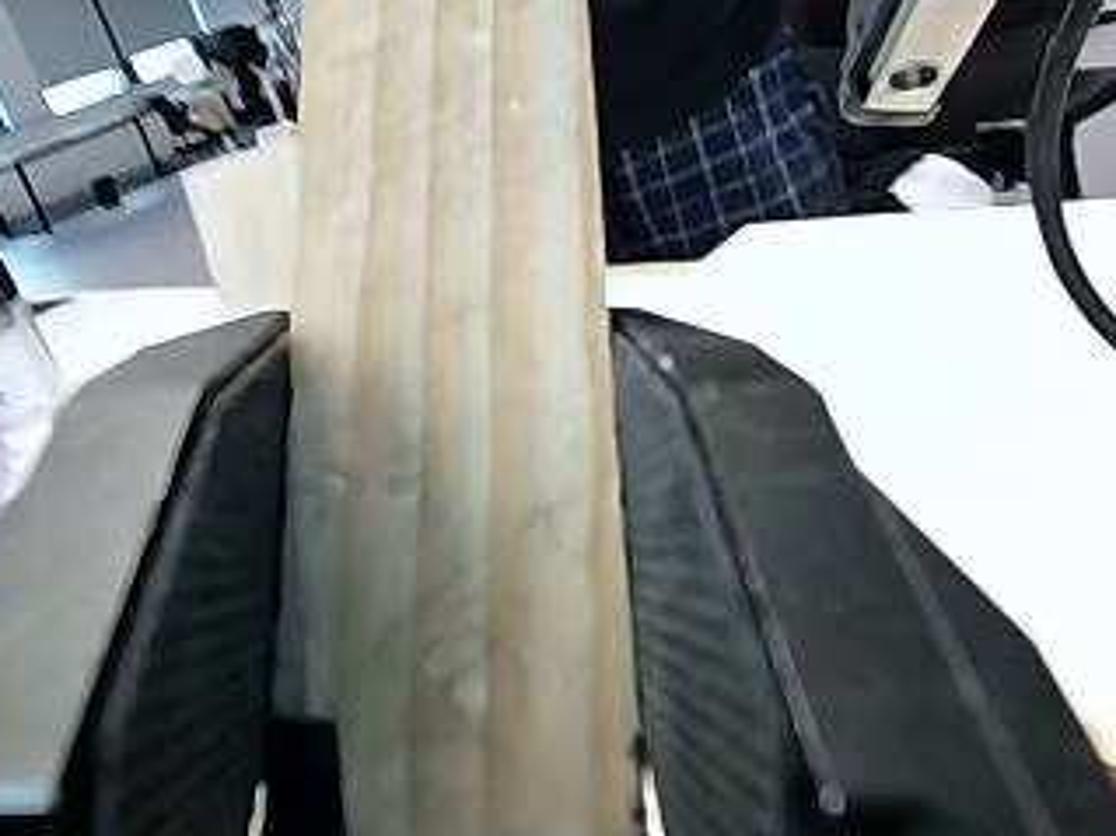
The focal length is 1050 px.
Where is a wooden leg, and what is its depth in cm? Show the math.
Position in the image: (453, 334)
Edges: (295, 281), (599, 260)
Apparent size = √((599 − 295)² + (281 − 260)²) = 305 px
Physical size ≈ 2.7 cm
Depth = focal length × physical size ÷ apparent size = 1050 × 2.7 ÷ 305 = 9.3 cm
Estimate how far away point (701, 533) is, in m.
0.065
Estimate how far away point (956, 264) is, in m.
0.596
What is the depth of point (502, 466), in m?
0.085
